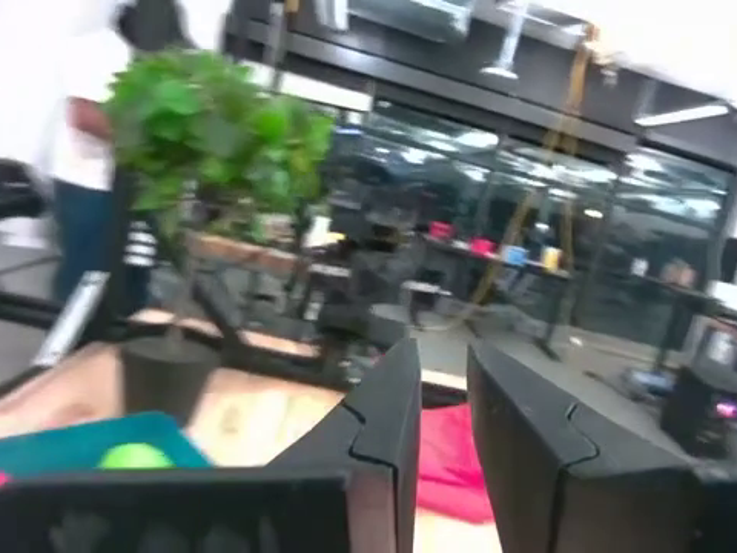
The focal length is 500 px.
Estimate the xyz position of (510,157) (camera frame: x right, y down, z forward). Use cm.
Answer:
(131.1, -109.5, 452.2)

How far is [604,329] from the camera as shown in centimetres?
482.5

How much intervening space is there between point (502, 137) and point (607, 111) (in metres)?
0.980

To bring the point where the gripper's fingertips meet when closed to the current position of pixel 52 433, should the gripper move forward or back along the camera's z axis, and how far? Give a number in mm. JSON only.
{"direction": "forward", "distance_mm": 345}

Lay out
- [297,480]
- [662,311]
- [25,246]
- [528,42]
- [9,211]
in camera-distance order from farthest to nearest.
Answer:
1. [662,311]
2. [528,42]
3. [25,246]
4. [9,211]
5. [297,480]

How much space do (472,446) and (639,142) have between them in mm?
4659

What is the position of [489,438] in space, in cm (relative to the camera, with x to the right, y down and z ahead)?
(2.2, 2.9, 8.9)

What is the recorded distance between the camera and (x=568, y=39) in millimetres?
4026

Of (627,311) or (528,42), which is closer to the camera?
(528,42)

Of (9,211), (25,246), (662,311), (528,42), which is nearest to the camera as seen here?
(9,211)

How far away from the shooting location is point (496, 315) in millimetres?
4833

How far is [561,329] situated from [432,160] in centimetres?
208.3

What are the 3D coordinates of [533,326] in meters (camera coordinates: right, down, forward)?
(1.633, 0.491, 4.841)

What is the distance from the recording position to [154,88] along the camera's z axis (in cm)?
44.8

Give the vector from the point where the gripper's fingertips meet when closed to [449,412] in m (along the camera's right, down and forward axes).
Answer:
(0.105, 0.188, 0.646)

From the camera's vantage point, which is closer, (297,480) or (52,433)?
(297,480)

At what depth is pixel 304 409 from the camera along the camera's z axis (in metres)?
0.733

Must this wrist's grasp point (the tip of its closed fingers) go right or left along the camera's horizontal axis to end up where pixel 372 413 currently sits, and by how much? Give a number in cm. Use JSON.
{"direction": "left", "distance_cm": 1.8}

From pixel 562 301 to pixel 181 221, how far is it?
4711 millimetres

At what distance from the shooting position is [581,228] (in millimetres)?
4640

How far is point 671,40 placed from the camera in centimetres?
352.9

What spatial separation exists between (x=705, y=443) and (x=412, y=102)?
344.9 cm

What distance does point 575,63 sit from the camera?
169.54 inches

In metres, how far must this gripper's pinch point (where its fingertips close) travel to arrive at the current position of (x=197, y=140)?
0.424

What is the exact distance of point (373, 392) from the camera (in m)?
0.079

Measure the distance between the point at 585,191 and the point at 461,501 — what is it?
456.6 cm
